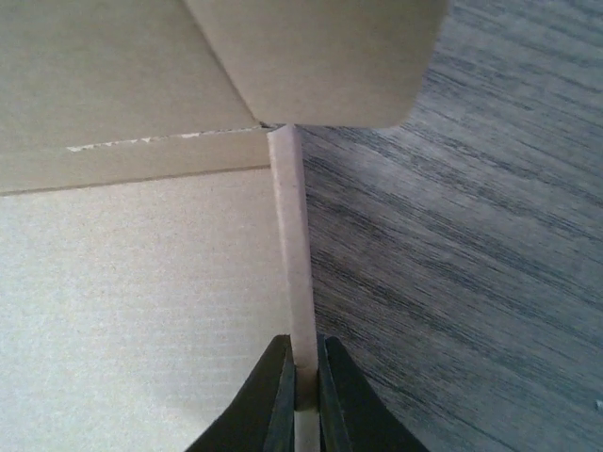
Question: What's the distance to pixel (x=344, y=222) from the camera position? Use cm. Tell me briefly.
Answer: Roughly 10.6 cm.

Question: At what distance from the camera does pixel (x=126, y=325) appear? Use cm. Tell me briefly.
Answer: Depth: 11.4 cm.

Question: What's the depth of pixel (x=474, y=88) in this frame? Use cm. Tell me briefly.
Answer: 10.2 cm or so.

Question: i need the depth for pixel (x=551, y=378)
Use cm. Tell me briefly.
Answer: I'd estimate 9.8 cm.

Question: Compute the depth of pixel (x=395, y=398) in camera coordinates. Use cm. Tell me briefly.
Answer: Looks like 10.4 cm.

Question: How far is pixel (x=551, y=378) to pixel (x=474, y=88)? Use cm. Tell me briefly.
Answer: roughly 8.2 cm

